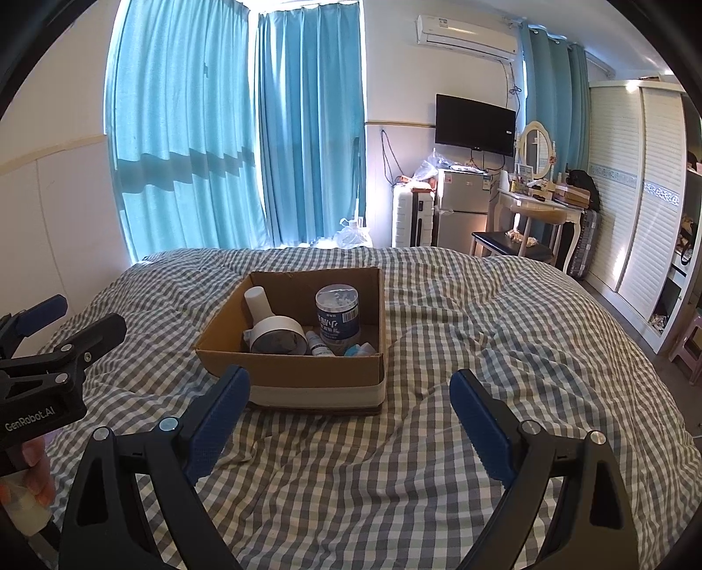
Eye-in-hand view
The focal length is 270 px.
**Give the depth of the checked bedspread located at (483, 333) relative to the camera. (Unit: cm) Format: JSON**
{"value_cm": 41.3}

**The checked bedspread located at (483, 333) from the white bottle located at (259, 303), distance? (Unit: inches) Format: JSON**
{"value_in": 14.3}

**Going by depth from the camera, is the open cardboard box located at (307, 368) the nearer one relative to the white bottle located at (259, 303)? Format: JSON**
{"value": true}

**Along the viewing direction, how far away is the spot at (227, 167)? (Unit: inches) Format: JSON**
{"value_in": 60.3}

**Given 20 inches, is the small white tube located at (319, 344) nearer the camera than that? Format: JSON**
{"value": true}

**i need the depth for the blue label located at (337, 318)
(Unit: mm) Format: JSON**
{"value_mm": 369}

